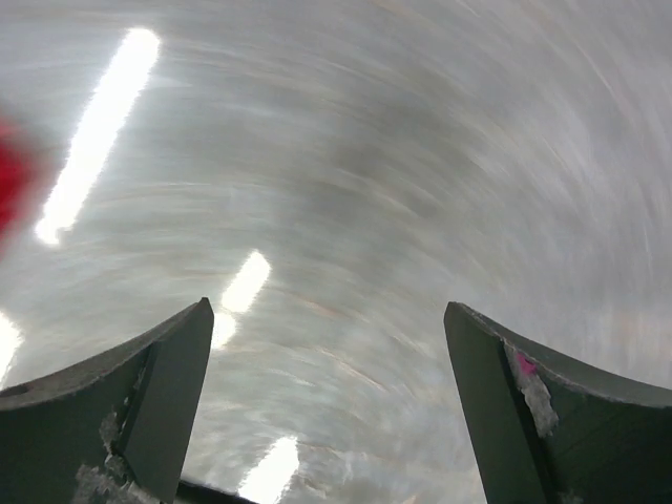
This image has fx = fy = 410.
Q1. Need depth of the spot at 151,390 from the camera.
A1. Estimated at 9.8 centimeters.

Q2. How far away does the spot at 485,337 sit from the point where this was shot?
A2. It's roughly 11.1 centimeters from the lens.

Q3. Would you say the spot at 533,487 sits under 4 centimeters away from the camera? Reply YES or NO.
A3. NO

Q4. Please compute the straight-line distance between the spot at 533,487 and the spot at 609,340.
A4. They're about 29.8 centimeters apart.

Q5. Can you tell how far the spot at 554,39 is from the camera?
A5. It's 23.8 centimeters away.

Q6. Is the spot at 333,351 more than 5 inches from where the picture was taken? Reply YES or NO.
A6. YES

